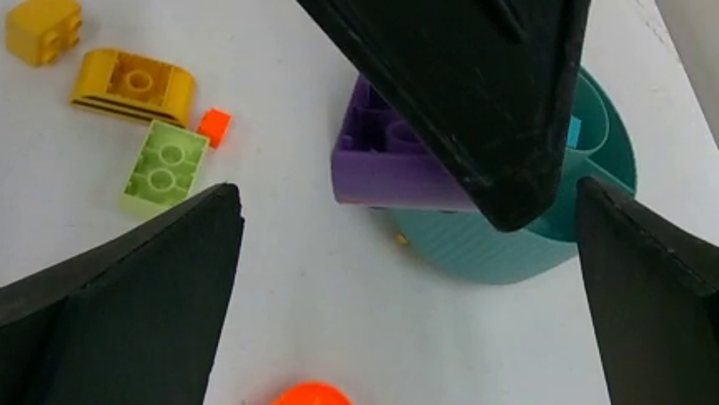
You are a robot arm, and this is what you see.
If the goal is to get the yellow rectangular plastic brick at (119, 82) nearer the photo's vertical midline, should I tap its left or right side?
left
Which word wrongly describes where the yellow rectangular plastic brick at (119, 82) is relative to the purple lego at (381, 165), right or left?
right
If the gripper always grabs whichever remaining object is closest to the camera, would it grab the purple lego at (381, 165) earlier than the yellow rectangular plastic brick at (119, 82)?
yes
